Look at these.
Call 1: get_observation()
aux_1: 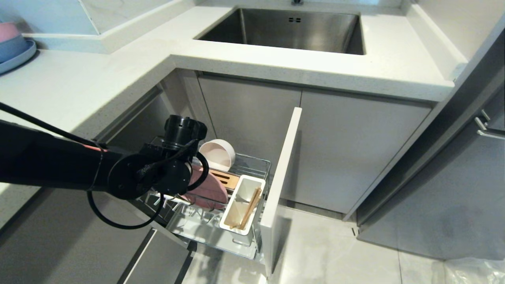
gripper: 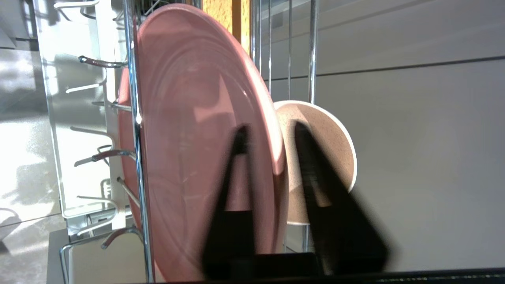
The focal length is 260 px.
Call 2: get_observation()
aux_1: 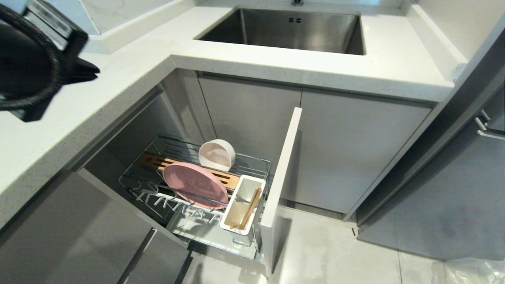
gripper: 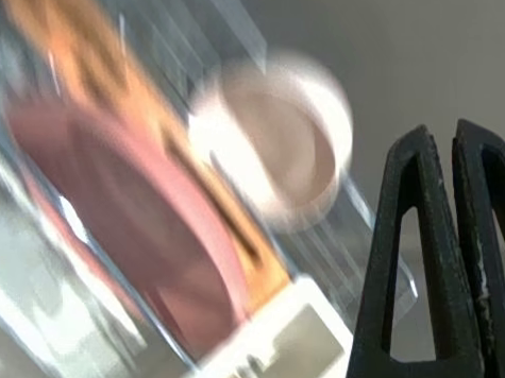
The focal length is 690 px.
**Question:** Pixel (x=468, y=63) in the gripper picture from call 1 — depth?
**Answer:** About 0.257 metres

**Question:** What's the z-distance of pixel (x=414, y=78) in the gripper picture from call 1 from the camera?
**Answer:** About 0.297 metres

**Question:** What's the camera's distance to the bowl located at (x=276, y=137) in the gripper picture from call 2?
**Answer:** About 0.565 metres

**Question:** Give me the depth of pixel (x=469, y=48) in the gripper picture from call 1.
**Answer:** About 0.255 metres

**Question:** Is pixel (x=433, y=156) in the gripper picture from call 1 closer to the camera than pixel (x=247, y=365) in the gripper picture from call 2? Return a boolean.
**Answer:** True

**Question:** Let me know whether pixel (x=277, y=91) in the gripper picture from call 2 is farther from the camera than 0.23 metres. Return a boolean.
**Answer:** True

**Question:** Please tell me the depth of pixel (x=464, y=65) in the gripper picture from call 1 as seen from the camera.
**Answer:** About 0.260 metres

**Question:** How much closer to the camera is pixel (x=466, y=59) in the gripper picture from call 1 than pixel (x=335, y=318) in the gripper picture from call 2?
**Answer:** 0.291 metres

